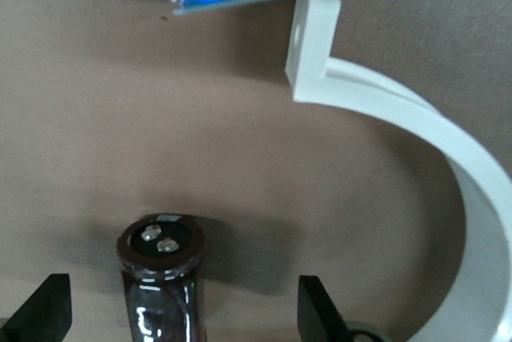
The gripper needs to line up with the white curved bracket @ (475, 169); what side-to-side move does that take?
Just about 8.3 cm right.

